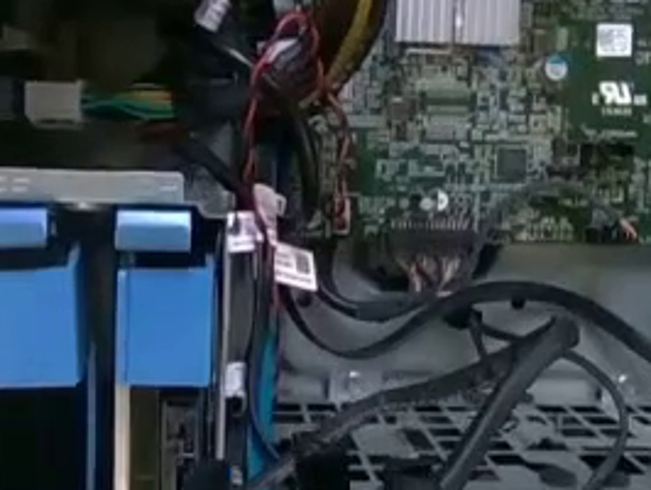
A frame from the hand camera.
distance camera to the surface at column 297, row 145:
33.8 cm
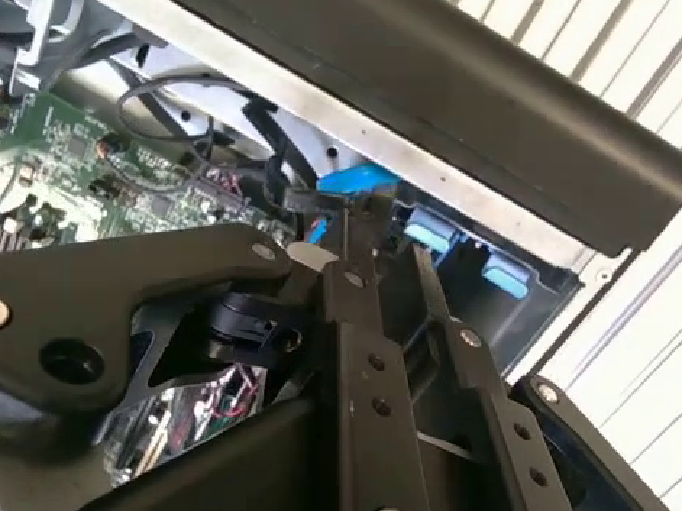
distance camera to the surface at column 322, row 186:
19.4 cm
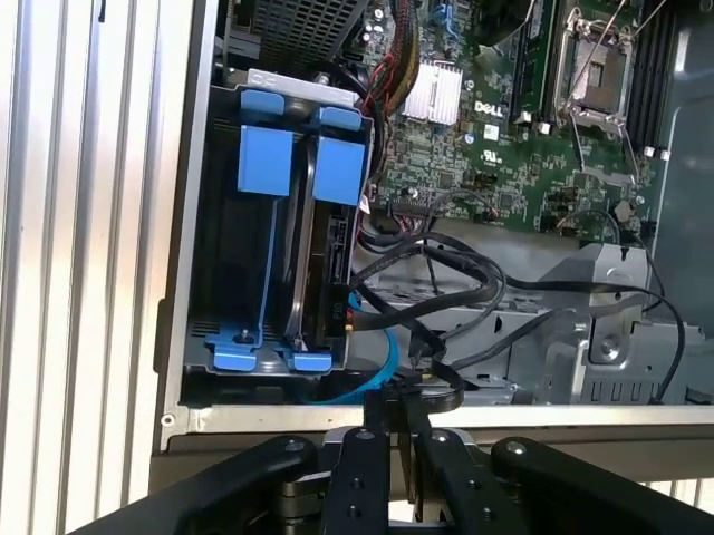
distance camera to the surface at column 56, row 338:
29.2 cm
